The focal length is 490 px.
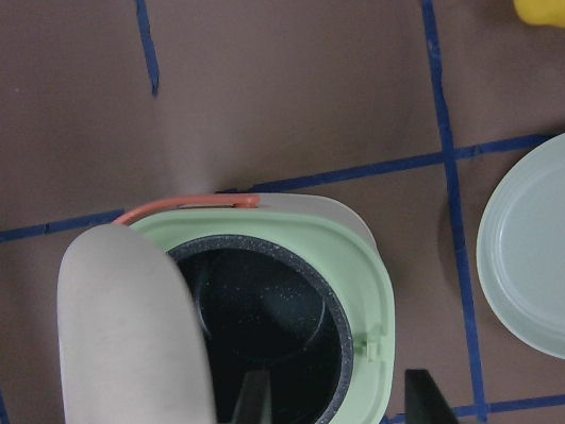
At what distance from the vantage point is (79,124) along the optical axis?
0.47 meters

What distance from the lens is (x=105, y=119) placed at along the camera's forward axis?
18.20 inches

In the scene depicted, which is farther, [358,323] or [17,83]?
[17,83]

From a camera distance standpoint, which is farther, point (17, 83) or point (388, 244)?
point (17, 83)

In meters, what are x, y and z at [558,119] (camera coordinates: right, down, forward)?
(0.232, -0.078, 0.404)

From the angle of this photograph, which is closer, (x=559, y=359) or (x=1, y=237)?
(x=559, y=359)

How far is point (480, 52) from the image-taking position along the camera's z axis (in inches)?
15.94

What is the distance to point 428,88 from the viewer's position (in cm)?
41.6

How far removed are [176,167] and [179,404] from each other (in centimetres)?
26.4

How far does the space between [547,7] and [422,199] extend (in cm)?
17.5

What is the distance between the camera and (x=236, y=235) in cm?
28.1

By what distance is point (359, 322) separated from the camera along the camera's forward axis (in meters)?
0.27

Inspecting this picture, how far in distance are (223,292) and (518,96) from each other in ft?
0.97

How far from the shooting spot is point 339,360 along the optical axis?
278mm

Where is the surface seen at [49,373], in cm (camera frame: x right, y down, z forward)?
(-23.9, 16.7, 51.4)

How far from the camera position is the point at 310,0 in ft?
1.38

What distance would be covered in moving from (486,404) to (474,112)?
10.62 inches

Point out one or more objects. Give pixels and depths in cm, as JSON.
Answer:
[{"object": "dark inner pot", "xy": [277, 325], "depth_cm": 39.3}]
